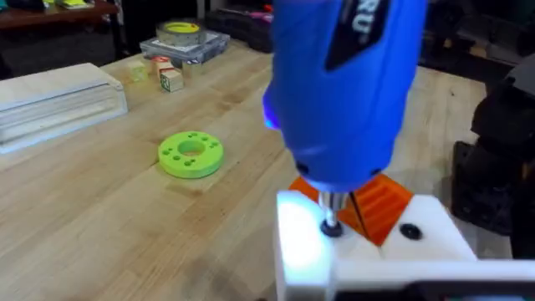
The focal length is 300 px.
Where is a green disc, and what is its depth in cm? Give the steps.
Position in the image: (190, 150)
Edge pixels: (158, 155), (222, 155)
Apparent size = 222 - 158 = 64 px
Actual size ~ 8.6 cm
Depth = focal length * actual size / apparent size = 300 * 8.6 / 64 = 40.3 cm
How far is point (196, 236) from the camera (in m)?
0.335
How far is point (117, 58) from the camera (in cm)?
259.9
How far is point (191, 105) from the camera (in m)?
0.556
